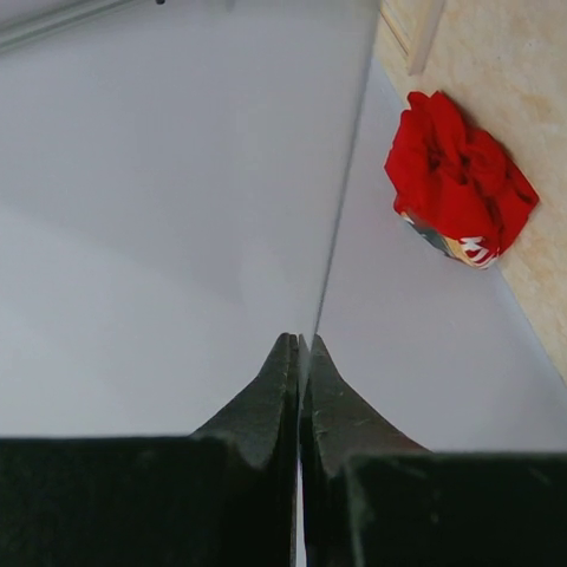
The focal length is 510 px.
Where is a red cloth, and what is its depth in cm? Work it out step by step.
Pixel: (463, 189)
Edge pixels: (433, 227), (483, 130)
Size in pixels = √((483 − 433)² + (227 − 130)²) = 109 px
True size ≈ 13.3 cm
Depth = focal length × true size / size in pixels = 510 × 13.3 / 109 = 62.2 cm
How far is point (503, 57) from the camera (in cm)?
54.6
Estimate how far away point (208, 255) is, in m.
0.793
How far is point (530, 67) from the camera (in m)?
0.514
